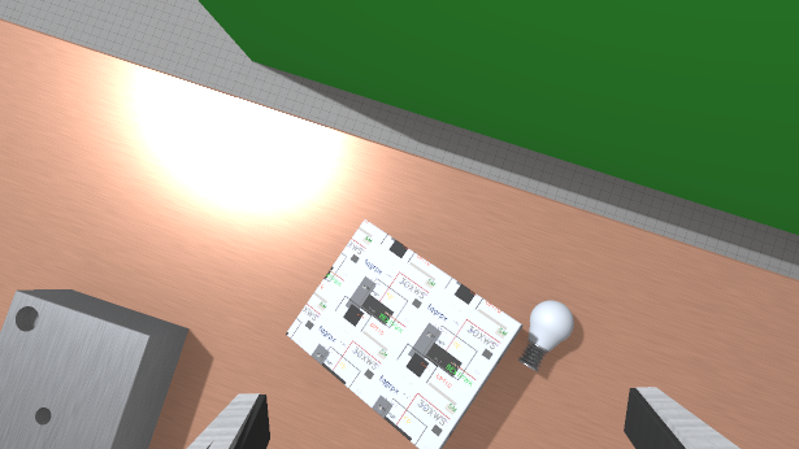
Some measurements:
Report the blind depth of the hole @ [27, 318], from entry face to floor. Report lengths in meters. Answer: 0.01 meters
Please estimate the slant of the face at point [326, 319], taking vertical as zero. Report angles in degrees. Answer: 76°
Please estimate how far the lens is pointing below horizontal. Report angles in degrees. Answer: 81°
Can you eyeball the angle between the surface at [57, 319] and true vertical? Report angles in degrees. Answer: 90°
